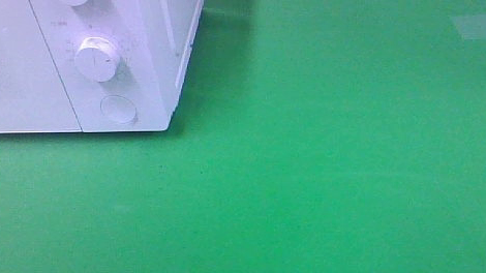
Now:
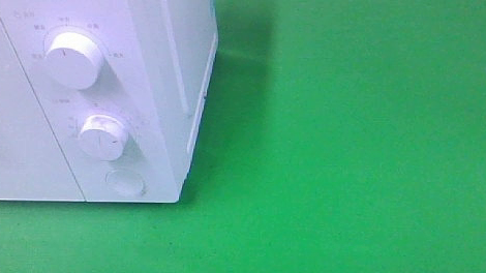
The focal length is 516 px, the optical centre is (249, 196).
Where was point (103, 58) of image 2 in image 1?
out of view
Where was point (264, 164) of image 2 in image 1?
[247, 100]
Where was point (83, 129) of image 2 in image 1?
[79, 50]
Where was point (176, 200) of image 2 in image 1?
[166, 128]
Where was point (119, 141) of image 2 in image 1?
[112, 60]
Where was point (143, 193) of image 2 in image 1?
[135, 121]
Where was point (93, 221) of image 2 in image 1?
[89, 149]
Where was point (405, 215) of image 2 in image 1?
[377, 137]
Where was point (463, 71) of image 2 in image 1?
[431, 21]
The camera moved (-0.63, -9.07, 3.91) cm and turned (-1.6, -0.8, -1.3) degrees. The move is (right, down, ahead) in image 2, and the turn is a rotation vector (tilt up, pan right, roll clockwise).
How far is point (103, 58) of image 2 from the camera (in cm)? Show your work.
Match in image 1: out of view, so can't triangulate
Depth by eye ~ 37.6 cm
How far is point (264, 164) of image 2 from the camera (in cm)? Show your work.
Match in image 1: (247, 100)
Lens distortion: small
Corrected for the turn = (247, 100) rotated by (1.6, 0.8, 1.3) degrees = (257, 85)
Parallax in y = 85 - 164 = -79 px
Pixels from centre = 85 - 196 = -111 px
Depth = (focal length * move down - pixels from centre * move ahead) / parallax = (516 * (-9.07) - (-111) * 3.91) / (-79) = (-4680.12 - (-434.01)) / (-79) = -4246.11 / (-79) = 53.7 cm
